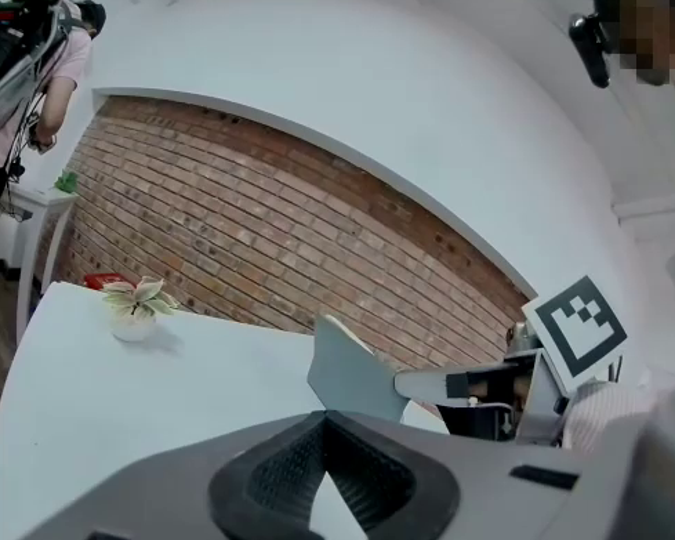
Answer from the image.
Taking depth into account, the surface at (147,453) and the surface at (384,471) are 18.4 cm apart.
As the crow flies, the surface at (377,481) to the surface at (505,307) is 124.2 cm.
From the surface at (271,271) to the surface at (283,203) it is 28.7 cm.
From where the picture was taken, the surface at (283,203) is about 84.5 cm away.
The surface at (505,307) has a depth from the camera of 93.6 cm.
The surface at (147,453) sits 8.5 cm from the camera.
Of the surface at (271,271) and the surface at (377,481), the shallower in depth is the surface at (377,481).
